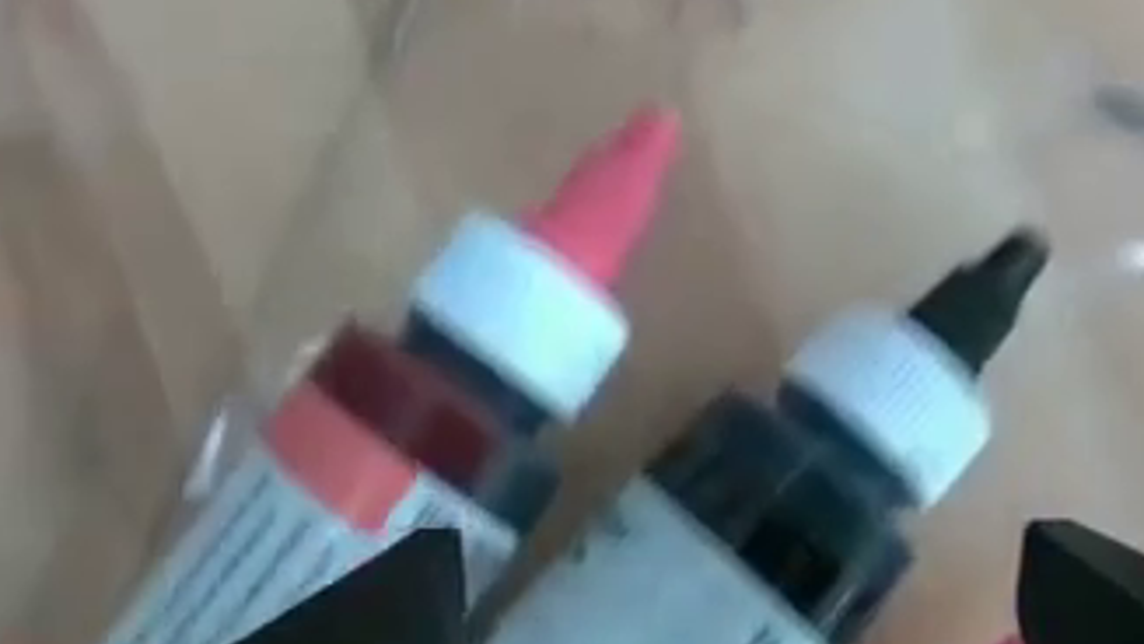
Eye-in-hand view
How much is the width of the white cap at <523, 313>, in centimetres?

1.6

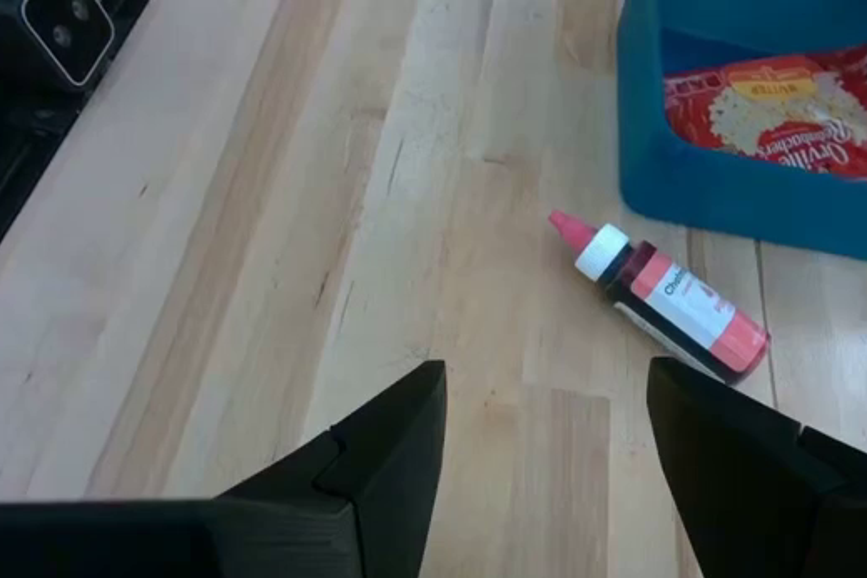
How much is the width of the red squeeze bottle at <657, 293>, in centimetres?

3.3

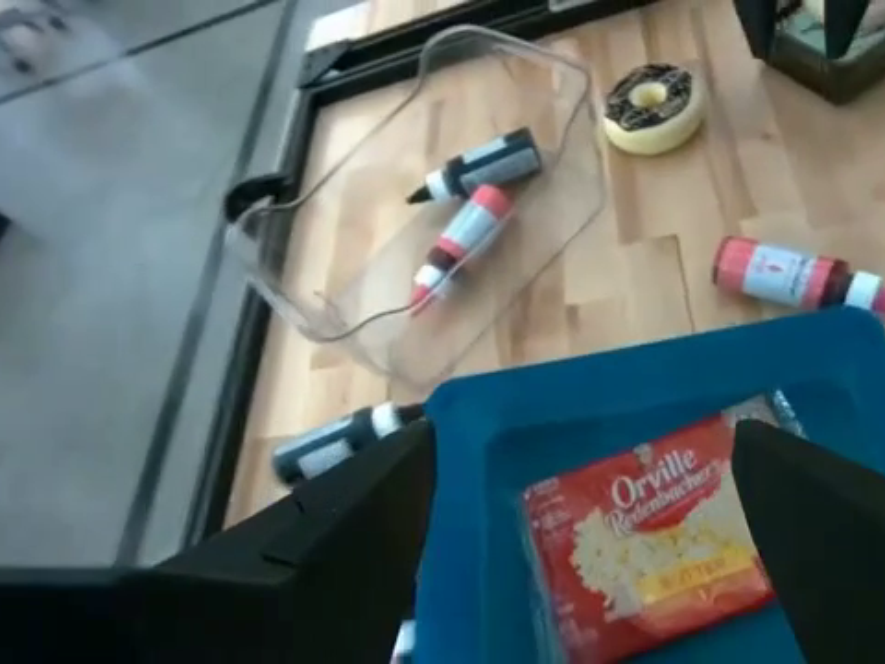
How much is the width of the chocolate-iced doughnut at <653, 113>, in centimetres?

7.7

